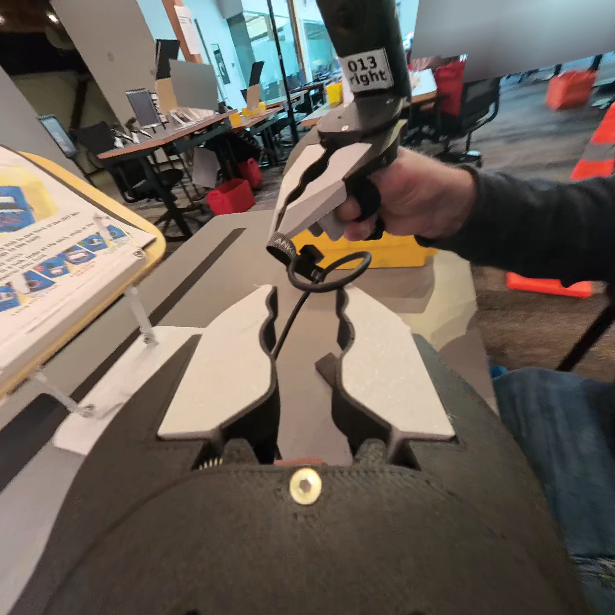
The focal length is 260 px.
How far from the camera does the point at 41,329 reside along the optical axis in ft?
0.848

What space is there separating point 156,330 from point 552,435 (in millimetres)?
616

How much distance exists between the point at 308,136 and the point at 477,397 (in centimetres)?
24.4

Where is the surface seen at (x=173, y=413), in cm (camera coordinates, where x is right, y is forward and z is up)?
(-3.4, 6.6, -2.7)

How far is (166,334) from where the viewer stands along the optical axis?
490 mm

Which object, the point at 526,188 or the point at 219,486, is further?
the point at 526,188

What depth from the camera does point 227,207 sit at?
8.942ft

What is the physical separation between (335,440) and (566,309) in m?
1.389

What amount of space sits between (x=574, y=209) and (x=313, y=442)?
0.371 meters

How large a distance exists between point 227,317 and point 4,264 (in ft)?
1.157

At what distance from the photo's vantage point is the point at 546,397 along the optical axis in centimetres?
31.9

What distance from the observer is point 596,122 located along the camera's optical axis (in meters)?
2.554

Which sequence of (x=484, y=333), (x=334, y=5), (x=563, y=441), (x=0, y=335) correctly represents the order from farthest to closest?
(x=484, y=333) → (x=563, y=441) → (x=0, y=335) → (x=334, y=5)

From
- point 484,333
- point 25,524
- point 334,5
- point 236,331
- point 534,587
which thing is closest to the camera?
point 534,587

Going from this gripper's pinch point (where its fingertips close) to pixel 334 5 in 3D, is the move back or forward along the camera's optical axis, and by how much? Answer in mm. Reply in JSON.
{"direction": "forward", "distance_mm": 25}

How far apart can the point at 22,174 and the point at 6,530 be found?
0.435m

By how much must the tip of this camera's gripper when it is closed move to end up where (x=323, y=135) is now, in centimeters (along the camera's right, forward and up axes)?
(1.3, 7.6, 13.5)

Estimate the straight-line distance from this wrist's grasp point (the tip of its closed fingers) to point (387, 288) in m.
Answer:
0.342

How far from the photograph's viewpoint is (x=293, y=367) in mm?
376

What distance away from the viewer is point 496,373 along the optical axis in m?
0.716

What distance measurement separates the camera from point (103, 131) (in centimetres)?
238.0

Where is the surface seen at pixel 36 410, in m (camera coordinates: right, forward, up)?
(-0.448, 0.426, -0.170)

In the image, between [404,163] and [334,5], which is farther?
[404,163]

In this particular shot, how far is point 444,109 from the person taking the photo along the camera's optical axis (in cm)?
194.7

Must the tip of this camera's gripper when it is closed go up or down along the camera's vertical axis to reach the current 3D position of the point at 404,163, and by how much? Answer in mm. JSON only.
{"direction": "up", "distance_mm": 111}

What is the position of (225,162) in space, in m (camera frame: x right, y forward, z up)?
(-0.982, 3.083, 1.736)
